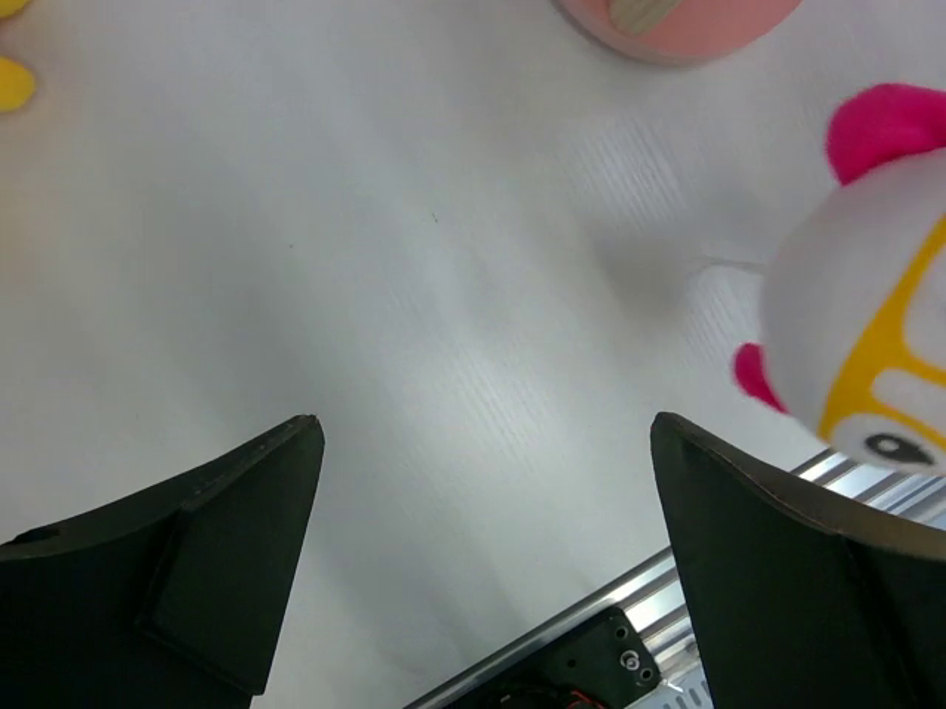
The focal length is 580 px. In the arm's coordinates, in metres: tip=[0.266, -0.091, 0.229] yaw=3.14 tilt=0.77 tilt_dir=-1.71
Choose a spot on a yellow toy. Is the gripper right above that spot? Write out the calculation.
Yellow toy: pixel (24, 81)
Spot straight below the gripper: (446, 349)
Offset right in the image: about -0.212 m
Offset up in the image: about 0.143 m
Image right, in the arm's axes = (cos(yaw), sin(yaw)) = (cos(3.14), sin(3.14)) = (-1.000, 0.002)
Image up, in the arm's axes = (-sin(yaw), cos(yaw)) = (-0.002, -1.000)
Move = offset right * image right + offset up * image up = -0.212 * (-1.000, 0.002) + 0.143 * (-0.002, -1.000) = (0.212, -0.143) m
Goal = tip + move = (0.266, -0.091) + (0.212, -0.143) = (0.478, -0.234) m
Distance to move = sqrt(0.212^2 + (-0.143)^2) = 0.256 m
Lined up (within 0.02 m)? 0.256 >= 0.02, so no
